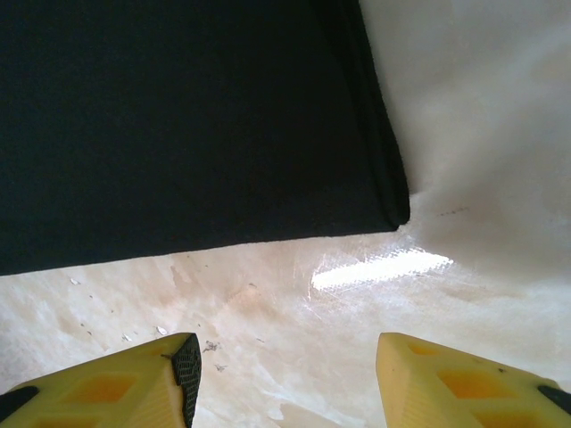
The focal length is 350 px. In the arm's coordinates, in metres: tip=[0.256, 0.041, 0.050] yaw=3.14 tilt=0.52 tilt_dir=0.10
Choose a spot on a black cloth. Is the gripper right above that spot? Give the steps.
Black cloth: pixel (171, 127)
Where the gripper would land: (345, 267)
Error right in the image ≈ -0.070 m
Error up in the image ≈ 0.043 m
Image right, in the arm's axes = (cos(yaw), sin(yaw)) = (cos(3.14), sin(3.14)) = (-1.000, 0.002)
Image up, in the arm's axes = (-sin(yaw), cos(yaw)) = (-0.002, -1.000)
Move = error right * image right + error up * image up = -0.070 * (-1.000, 0.002) + 0.043 * (-0.002, -1.000) = (0.070, -0.043) m
Goal = tip + move = (0.256, 0.041) + (0.070, -0.043) = (0.326, -0.002) m
Distance to move = sqrt(0.070^2 + (-0.043)^2) = 0.082 m
Lined up (within 0.02 m)? 0.082 >= 0.02, so no
